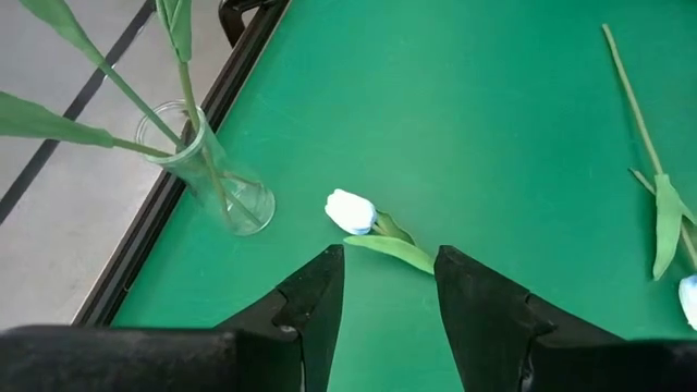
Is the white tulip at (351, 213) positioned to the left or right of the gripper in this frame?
left

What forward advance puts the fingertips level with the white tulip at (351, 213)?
approximately 20 centimeters

